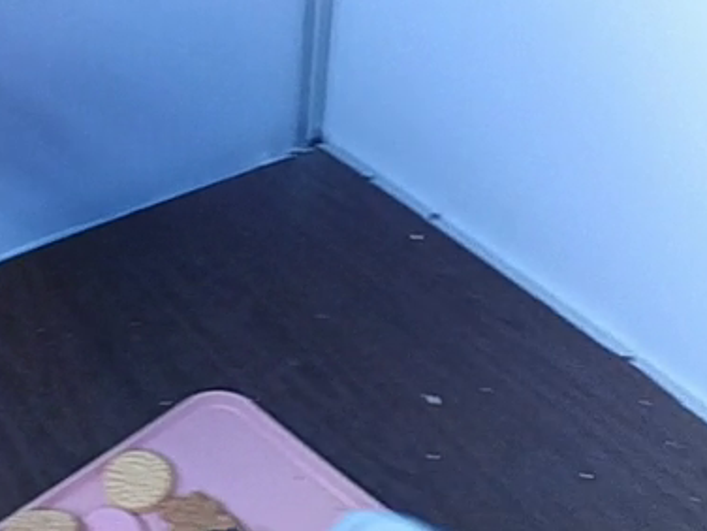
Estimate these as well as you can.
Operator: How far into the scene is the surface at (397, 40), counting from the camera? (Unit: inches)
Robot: About 26.5 in from the camera.
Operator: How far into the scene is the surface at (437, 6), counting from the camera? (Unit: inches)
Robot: About 24.2 in from the camera.
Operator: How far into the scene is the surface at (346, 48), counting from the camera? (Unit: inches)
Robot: About 29.0 in from the camera.
